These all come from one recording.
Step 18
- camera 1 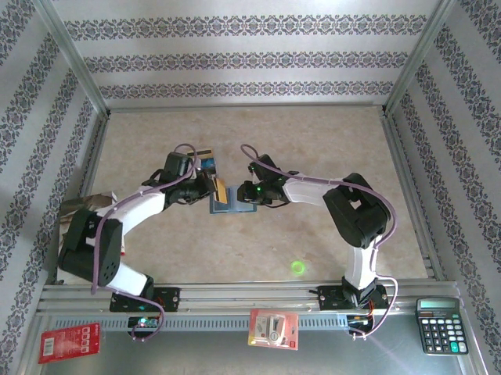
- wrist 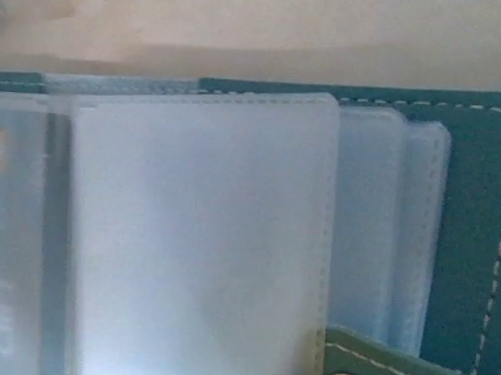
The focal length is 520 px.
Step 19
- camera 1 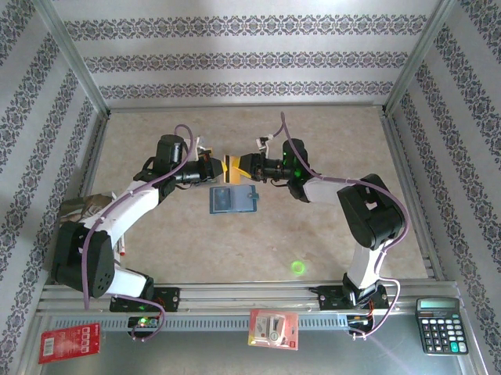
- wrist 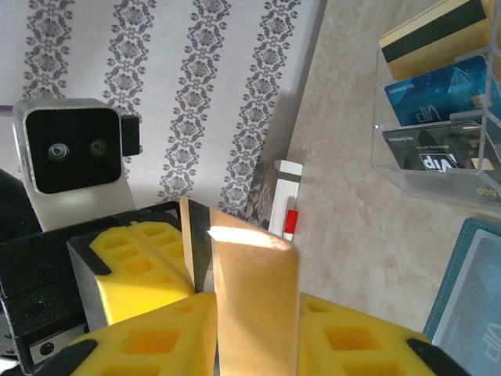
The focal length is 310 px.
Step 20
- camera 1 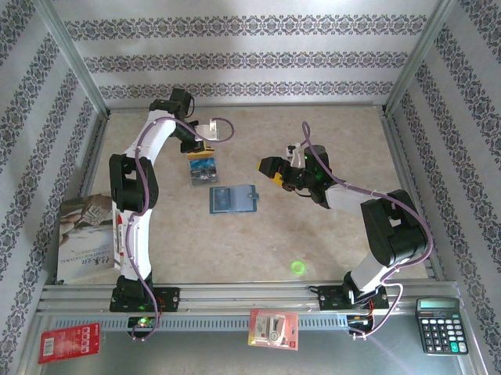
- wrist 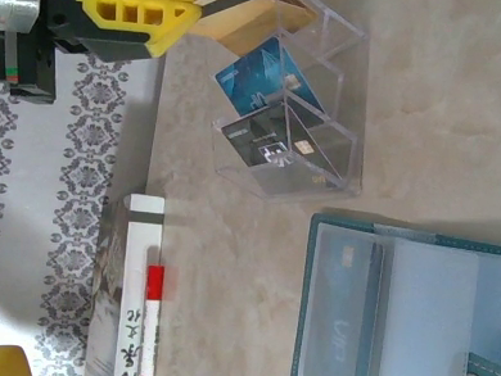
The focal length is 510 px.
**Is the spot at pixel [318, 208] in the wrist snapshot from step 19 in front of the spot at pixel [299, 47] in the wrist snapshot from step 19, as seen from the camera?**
yes

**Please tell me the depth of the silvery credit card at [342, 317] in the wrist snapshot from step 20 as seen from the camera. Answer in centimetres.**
approx. 26.3 cm

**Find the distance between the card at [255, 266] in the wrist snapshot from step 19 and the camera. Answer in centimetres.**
approx. 8.5 cm

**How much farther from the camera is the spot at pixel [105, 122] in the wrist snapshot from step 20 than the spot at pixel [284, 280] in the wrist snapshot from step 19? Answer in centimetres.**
64.9 cm

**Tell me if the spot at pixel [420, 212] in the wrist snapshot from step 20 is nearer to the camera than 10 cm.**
no

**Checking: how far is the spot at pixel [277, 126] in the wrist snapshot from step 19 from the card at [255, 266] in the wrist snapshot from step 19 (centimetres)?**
approx. 60.8 cm

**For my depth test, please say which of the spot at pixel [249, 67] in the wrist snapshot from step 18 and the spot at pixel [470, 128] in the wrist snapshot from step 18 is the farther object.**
the spot at pixel [249, 67] in the wrist snapshot from step 18

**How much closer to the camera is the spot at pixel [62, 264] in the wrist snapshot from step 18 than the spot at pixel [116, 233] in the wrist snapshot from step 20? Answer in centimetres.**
51.6 cm

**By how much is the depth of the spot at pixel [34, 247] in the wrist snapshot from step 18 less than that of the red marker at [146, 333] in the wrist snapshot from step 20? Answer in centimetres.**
44.5 cm

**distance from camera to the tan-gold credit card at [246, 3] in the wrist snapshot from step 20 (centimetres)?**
approx. 27.5 cm

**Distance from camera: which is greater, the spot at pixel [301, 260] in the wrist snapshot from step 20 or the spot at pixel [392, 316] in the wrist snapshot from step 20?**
the spot at pixel [301, 260] in the wrist snapshot from step 20

